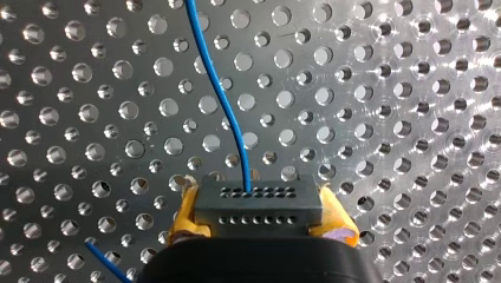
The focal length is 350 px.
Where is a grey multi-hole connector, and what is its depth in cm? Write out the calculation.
Pixel: (273, 211)
Edges: (195, 210), (320, 205)
Size in pixels = √((320 − 195)² + (210 − 205)²) = 125 px
Actual size ≈ 4.0 cm
Distance from the camera = focal length × actual size / size in pixels = 350 × 4.0 / 125 = 11.2 cm
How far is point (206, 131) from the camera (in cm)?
18.5
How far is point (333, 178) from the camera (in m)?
0.192
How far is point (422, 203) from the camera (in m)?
0.197
